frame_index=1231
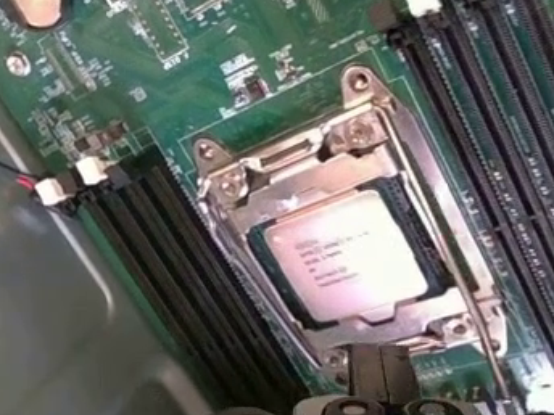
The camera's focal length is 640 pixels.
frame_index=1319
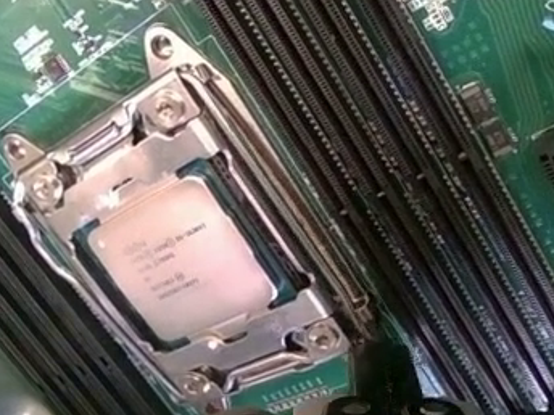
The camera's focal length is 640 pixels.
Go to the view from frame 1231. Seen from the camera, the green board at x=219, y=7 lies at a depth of 183 millimetres.
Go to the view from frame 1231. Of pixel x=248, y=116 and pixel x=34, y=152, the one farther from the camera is pixel x=34, y=152.
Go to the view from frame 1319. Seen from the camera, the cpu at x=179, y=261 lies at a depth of 167 millimetres.
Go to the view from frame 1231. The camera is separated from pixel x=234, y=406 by 253 millimetres.
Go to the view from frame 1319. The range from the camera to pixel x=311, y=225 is 156 millimetres.
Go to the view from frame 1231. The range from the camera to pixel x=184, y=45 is 193 millimetres.
